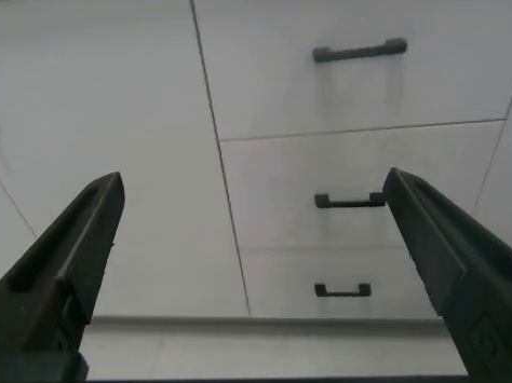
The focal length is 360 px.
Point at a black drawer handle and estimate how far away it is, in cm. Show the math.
Pixel: (395, 46)
Edge pixels: (313, 56), (407, 45)
Size in the image = √((407 - 313)² + (56 - 45)²) = 95 px
Actual size ≈ 11.0 cm
Distance = focal length · actual size / size in the image = 360 · 11.0 / 95 = 41.7 cm
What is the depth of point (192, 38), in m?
0.440
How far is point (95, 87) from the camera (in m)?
0.493
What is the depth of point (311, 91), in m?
0.467
